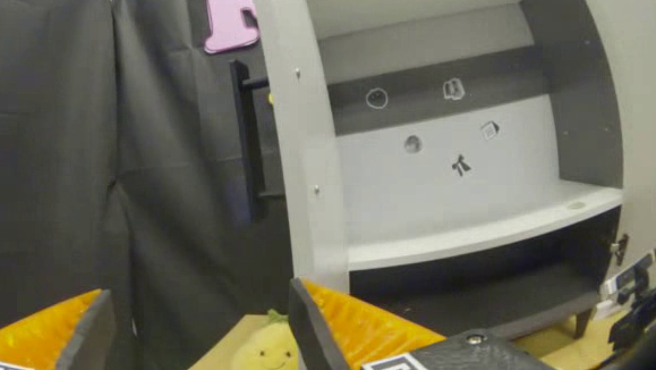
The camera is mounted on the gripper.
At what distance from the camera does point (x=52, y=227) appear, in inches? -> 30.3
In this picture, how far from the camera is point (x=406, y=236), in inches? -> 28.0
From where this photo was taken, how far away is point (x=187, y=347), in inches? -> 36.0
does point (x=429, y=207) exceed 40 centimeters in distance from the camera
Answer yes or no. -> yes
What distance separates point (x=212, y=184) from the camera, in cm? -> 89.4
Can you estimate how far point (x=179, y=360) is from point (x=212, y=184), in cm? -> 62.3
